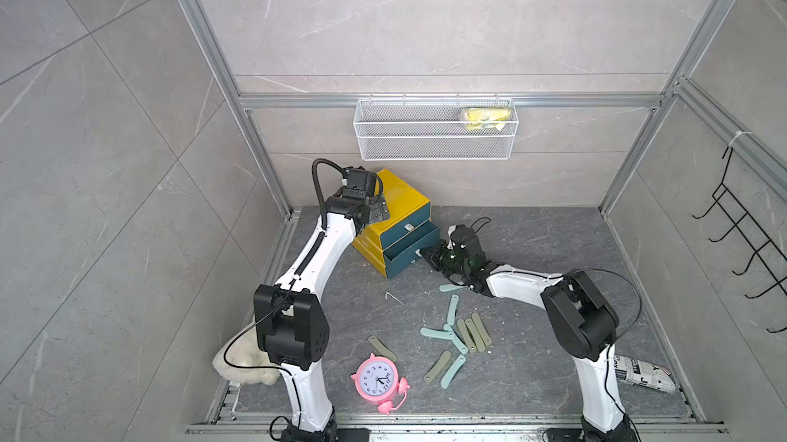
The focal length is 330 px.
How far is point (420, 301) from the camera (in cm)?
99.1
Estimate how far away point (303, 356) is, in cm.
51.2
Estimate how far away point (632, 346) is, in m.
0.903
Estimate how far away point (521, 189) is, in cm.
120.0
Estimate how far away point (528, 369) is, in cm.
86.7
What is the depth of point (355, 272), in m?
1.064
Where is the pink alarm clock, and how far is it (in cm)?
(377, 379), 82.2 cm
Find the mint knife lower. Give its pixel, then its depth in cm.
(447, 380), 84.4 cm
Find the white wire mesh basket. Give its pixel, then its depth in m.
(459, 129), 0.912 m
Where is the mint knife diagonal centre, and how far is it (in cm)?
(459, 346), 89.7 cm
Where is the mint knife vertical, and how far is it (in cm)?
(452, 312), 96.0 cm
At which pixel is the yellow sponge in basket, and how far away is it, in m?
(477, 118), 0.865 m
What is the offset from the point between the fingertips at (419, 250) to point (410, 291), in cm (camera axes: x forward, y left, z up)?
4.5, 2.9, -12.5
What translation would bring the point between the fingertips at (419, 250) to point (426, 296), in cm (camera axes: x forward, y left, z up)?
3.7, -1.8, -13.9
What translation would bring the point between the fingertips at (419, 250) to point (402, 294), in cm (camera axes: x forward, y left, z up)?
3.8, 5.2, -13.4
